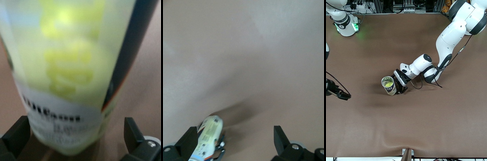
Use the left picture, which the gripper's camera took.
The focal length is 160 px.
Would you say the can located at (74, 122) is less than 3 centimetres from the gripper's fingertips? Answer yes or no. No.
